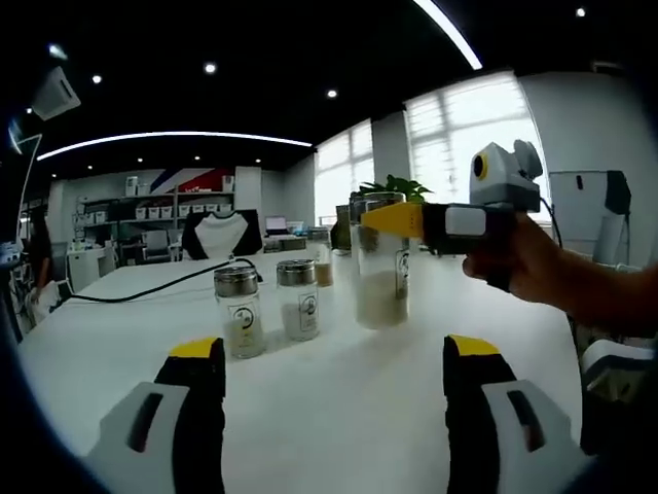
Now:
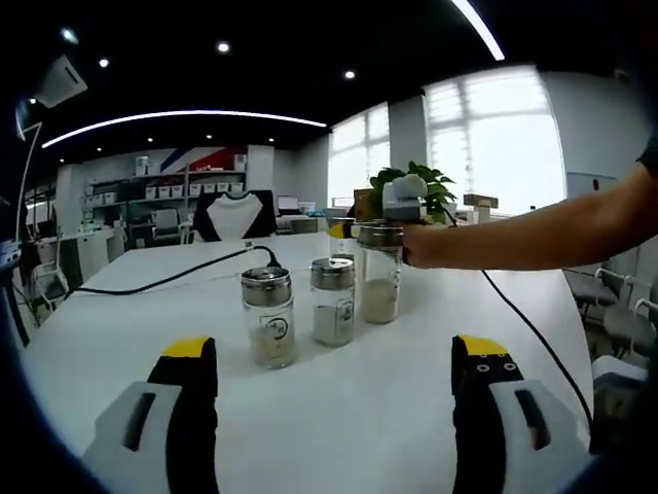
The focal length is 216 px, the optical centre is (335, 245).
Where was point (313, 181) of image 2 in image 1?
[300, 201]
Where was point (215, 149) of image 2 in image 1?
[203, 170]
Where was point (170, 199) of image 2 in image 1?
[159, 220]
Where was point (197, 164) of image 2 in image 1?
[186, 185]
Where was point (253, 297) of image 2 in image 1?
[223, 290]
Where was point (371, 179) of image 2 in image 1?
[352, 194]
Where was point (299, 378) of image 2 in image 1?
[266, 365]
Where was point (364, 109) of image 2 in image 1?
[348, 127]
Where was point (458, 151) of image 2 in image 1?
[440, 163]
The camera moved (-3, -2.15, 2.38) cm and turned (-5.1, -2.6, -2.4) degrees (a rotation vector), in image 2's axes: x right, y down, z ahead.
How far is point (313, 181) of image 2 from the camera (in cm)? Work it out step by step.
Match in image 1: (300, 201)
Lens distortion: small
Without the rotation = (300, 201) rotated by (5.1, 2.6, 2.4) degrees = (312, 180)
Shift in x = 312 - 313 = -1 px, too small to triangulate
Estimated depth: about 483.5 cm
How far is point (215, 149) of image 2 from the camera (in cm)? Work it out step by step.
Match in image 1: (203, 170)
Lens distortion: too large to triangulate
Estimated depth: about 422.2 cm
